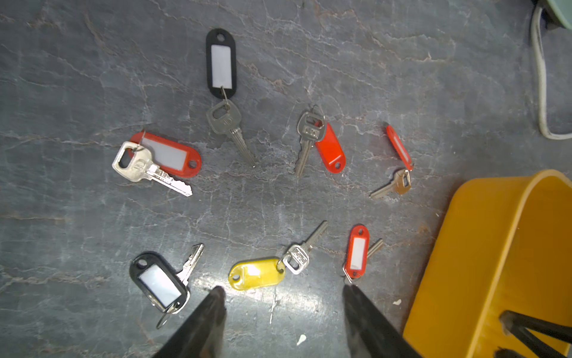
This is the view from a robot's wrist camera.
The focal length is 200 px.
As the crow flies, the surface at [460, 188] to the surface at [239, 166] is twenty-five centimetres.
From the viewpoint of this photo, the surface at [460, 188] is twenty-three centimetres away.
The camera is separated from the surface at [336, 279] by twenty centimetres.
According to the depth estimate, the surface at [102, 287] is fourteen centimetres from the camera.
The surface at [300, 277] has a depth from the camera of nineteen centimetres.
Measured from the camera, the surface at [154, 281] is fifteen centimetres away.
